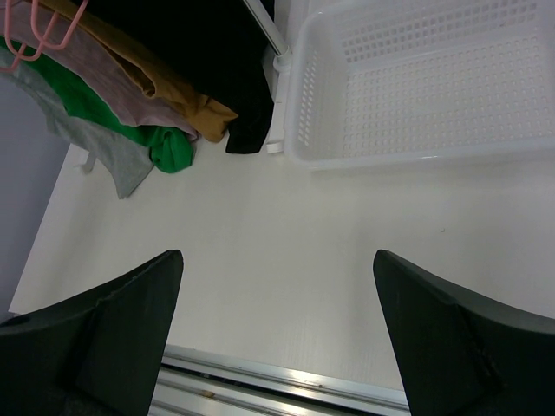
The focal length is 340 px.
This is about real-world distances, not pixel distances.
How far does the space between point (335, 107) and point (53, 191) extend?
0.712 m

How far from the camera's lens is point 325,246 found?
1.544 feet

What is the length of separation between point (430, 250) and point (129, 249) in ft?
1.701

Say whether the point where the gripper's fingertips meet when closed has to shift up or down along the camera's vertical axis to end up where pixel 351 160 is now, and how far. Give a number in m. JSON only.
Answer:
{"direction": "up", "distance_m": 0.077}

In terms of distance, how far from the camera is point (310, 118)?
46.4cm

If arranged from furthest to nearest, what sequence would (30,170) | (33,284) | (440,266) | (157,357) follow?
1. (30,170)
2. (33,284)
3. (440,266)
4. (157,357)

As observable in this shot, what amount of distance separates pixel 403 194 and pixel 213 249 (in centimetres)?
30.2

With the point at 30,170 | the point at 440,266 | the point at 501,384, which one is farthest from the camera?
the point at 30,170

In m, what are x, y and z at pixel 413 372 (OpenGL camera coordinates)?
(0.042, -0.051, -0.107)

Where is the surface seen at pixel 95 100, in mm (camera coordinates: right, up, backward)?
(-305, 183, -555)

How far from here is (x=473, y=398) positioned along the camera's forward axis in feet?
0.244

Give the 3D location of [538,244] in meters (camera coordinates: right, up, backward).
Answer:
(0.280, -0.036, -0.366)

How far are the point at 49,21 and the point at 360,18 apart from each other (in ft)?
1.359

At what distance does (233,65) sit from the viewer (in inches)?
21.02

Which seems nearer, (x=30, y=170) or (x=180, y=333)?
(x=180, y=333)

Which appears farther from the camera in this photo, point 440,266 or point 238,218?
point 238,218

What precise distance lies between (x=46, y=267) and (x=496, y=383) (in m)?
0.867

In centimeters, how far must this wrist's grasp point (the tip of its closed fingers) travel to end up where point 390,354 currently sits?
31.1

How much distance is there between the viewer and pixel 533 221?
0.375 meters

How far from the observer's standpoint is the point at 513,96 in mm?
427

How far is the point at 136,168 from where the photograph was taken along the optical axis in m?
0.683

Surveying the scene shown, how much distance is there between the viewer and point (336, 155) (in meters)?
0.506

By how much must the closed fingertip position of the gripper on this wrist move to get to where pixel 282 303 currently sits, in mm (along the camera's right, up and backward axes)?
(4, -108, -320)

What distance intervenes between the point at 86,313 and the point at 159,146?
614mm

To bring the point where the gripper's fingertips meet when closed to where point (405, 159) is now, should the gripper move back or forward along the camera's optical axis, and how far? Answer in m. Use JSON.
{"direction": "forward", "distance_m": 0.209}

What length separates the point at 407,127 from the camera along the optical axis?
0.476 m
